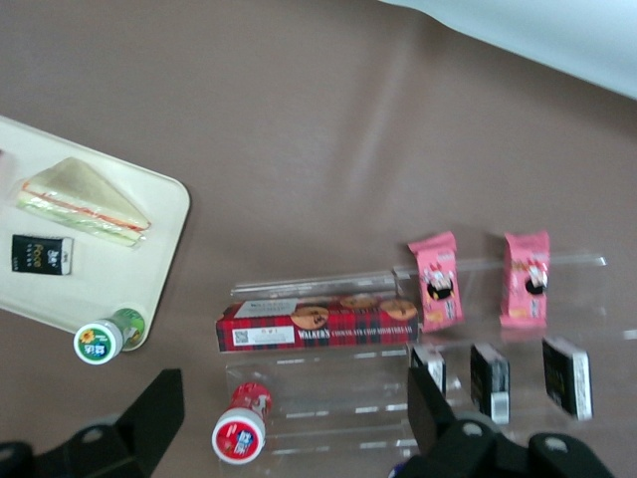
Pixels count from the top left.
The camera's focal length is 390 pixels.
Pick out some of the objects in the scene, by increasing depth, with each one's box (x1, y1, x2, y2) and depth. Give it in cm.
1. red cookie box: [216, 294, 419, 352]; 45.5 cm
2. green bottle: [74, 308, 145, 364]; 48.7 cm
3. pink snack package: [501, 231, 549, 329]; 48.9 cm
4. pink snack package: [409, 232, 464, 333]; 49.0 cm
5. wrapped sandwich: [17, 157, 150, 246]; 54.6 cm
6. clear acrylic display rack: [219, 254, 637, 478]; 56.3 cm
7. white tray: [0, 117, 190, 347]; 56.5 cm

